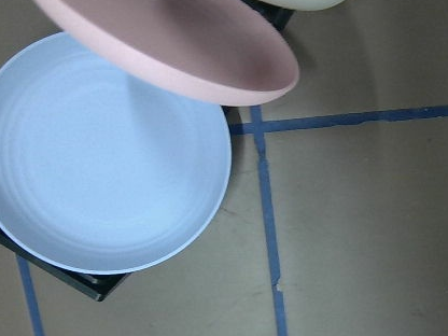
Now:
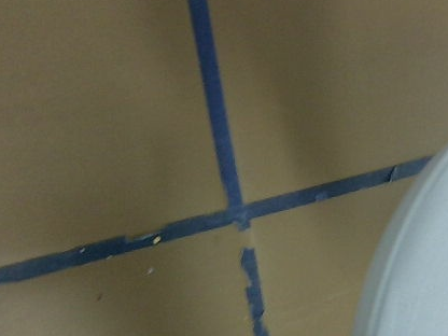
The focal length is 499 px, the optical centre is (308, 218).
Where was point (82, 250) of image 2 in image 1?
[425, 109]
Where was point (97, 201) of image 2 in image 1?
[441, 81]
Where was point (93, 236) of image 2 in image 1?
[434, 102]
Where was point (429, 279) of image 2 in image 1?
out of view
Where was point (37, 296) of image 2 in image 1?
[397, 132]
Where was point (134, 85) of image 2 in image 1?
out of view
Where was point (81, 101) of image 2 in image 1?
[446, 21]
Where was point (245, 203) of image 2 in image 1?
out of view
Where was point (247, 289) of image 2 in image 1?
out of view
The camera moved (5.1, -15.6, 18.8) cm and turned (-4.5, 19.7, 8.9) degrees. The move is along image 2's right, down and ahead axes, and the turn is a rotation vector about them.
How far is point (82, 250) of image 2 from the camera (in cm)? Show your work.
In image 1: (425, 109)
Lens distortion: small
With the camera's turn undone = (425, 109) rotated by (4.5, -19.7, -8.9) degrees = (231, 65)
Parallax in y = 65 - 250 = -185 px
Pixels from centre = 65 - 218 = -153 px
Depth = (focal length * move down - pixels from centre * move ahead) / parallax = (499 * (-15.6) - (-153) * 18.8) / (-185) = (-7784.4 - (-2876.4)) / (-185) = -4908 / (-185) = 26.5 cm
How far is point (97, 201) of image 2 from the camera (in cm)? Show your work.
In image 1: (441, 81)
Lens distortion: small
With the camera's turn undone = (441, 81) rotated by (4.5, -19.7, -8.9) degrees = (242, 36)
Parallax in y = 36 - 201 = -165 px
Pixels from centre = 36 - 218 = -182 px
Depth = (focal length * move down - pixels from centre * move ahead) / parallax = (499 * (-15.6) - (-182) * 18.8) / (-165) = (-7784.4 - (-3421.6)) / (-165) = -4362.8 / (-165) = 26.4 cm
